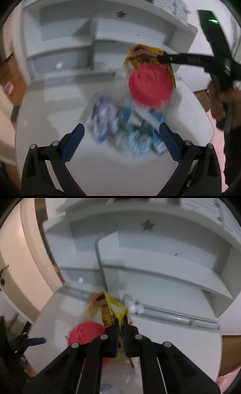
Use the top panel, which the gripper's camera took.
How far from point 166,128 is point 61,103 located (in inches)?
9.80

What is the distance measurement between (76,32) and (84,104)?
0.318m

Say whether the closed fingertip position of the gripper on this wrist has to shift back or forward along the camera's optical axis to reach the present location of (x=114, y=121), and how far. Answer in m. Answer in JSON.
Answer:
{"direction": "forward", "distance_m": 0.057}

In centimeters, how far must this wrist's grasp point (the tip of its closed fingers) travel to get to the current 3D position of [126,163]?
10.9

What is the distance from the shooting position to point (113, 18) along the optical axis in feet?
0.966

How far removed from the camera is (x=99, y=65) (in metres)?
0.357

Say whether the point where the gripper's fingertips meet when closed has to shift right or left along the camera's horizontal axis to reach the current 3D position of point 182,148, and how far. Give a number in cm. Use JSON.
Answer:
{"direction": "right", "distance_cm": 5.3}

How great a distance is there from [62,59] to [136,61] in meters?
0.249

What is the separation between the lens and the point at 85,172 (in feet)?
0.421

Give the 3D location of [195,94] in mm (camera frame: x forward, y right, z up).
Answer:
(1667, 1777, 79)

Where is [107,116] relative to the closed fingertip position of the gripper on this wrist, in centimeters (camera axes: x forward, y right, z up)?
(6.3, -2.8, -0.5)

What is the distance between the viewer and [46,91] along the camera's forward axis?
0.221 meters

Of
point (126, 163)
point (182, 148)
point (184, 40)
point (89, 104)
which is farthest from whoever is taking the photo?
point (184, 40)

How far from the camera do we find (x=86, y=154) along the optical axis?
0.156 meters

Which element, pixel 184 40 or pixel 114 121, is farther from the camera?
pixel 184 40

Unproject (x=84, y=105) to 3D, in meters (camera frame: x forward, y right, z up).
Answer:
(0.230, -0.095, -0.020)

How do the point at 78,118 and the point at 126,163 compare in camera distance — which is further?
the point at 78,118

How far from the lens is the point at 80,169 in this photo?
0.130 metres

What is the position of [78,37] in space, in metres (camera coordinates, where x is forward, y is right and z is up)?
(0.284, -0.170, 0.240)

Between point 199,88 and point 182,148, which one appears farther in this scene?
point 199,88

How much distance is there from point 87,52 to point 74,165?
326mm

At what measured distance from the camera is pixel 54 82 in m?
0.251

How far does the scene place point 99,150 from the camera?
16.8 cm

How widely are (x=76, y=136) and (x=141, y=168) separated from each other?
16.2 centimetres

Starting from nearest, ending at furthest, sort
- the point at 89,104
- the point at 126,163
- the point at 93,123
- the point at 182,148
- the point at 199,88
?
the point at 182,148 < the point at 126,163 < the point at 93,123 < the point at 89,104 < the point at 199,88

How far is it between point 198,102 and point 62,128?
0.579m

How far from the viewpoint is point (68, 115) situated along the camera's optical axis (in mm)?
199
